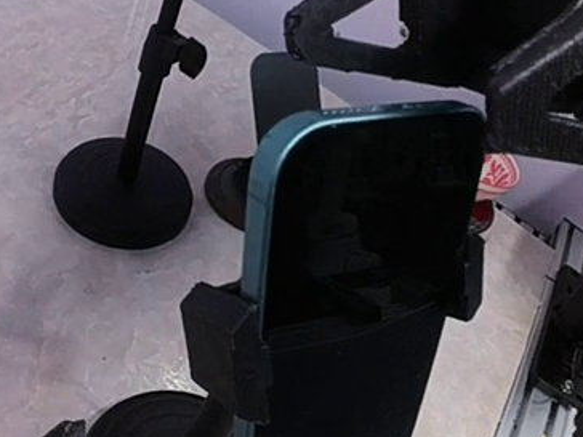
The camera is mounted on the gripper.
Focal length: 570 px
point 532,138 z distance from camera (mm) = 110
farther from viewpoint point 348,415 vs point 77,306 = point 77,306
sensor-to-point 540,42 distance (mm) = 105
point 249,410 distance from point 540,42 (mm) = 98
